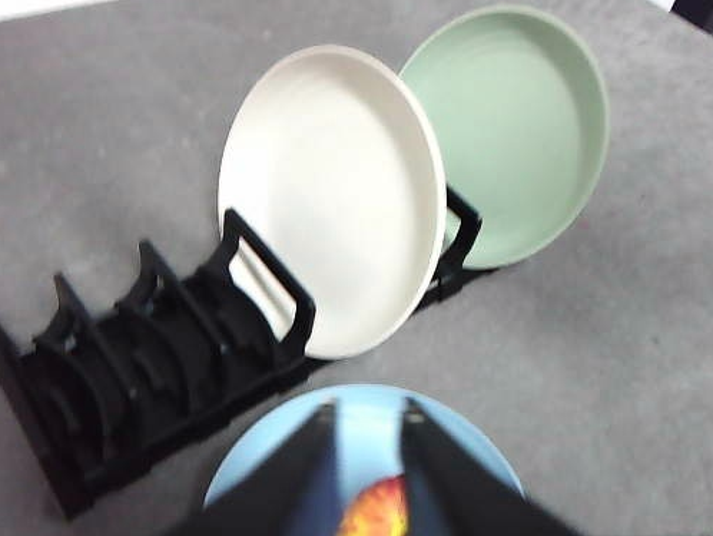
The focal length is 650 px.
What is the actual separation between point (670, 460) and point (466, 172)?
26.8 cm

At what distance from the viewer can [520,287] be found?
558 mm

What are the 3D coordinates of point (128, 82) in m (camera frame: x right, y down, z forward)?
(-0.232, -0.188, 0.675)

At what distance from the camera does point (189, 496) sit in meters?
0.399

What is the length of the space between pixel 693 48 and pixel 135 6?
728 millimetres

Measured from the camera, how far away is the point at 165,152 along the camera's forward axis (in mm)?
612

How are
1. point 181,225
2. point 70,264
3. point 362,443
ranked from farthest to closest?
point 181,225, point 70,264, point 362,443

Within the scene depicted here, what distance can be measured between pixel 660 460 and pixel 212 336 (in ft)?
1.077

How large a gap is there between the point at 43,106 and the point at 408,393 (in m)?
0.445

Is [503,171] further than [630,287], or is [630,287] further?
[630,287]

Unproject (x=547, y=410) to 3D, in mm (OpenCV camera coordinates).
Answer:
(141, 106, 476)

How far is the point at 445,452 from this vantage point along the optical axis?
0.103m

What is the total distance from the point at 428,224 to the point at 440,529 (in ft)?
1.022

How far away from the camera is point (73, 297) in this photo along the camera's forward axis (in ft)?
1.296

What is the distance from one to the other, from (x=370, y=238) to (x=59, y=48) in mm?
463

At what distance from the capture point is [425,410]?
18.07 inches

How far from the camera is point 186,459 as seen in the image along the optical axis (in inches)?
16.38

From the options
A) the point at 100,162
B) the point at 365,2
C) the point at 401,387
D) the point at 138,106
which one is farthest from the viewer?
the point at 365,2

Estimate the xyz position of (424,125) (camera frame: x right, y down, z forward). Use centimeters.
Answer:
(4.0, -8.4, 38.3)

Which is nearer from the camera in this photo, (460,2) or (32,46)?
(32,46)

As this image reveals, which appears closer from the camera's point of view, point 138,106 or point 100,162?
point 100,162

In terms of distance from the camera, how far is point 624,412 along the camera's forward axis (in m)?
0.483

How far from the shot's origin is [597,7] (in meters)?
0.936
